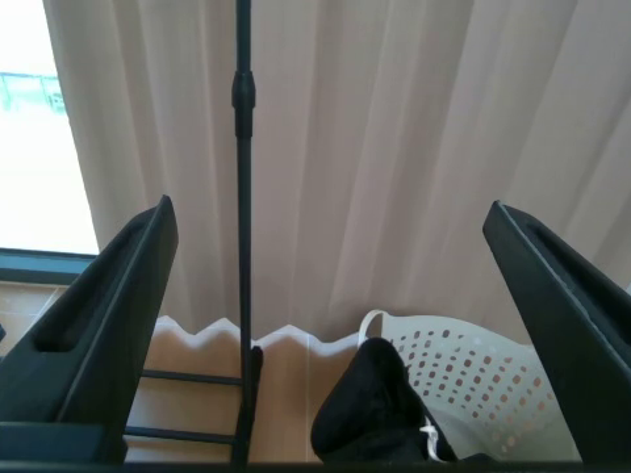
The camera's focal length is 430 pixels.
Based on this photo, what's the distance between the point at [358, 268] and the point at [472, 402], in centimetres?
43.2
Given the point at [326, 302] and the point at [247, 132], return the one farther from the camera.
point at [326, 302]
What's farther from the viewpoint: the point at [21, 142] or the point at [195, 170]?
point at [21, 142]
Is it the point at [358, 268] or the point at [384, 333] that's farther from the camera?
point at [358, 268]
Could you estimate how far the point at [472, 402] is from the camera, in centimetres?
106.3
